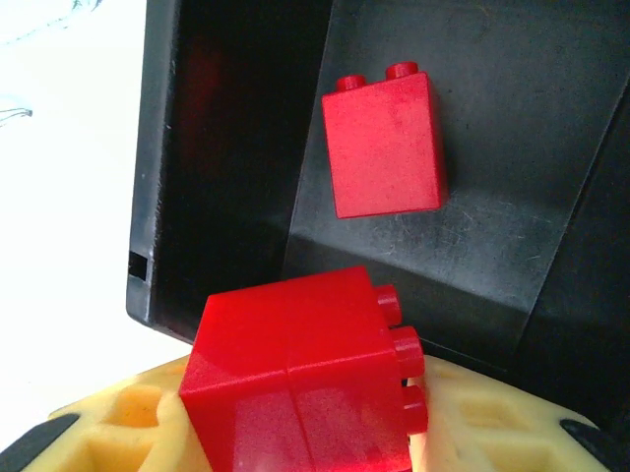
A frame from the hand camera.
Operator: Estimate the camera's range to point (326, 29). Use centimetres. Leave out the unit.
Robot: 14.2
Operator: How distant is point (448, 249) from point (390, 49)? Use centimetres. Leave out the unit.
Robot: 7.5
Operator: the depth at point (448, 249)? Use centimetres. Leave out the unit.
Robot: 14.3
Operator: Say the depth of point (530, 103). Use centimetres. Leave out the unit.
Robot: 12.4
Operator: Range to point (201, 386)? Use centimetres. Leave out the unit.
Robot: 6.4
Operator: Distance of point (99, 190) from the lens? Use centimetres. Leave out the unit.
Robot: 21.3
Operator: What's the depth to point (484, 401)? Use centimetres. Leave out the unit.
Robot: 6.9
Operator: Point (390, 49) closer than 28 cm to the lens?
Robot: yes
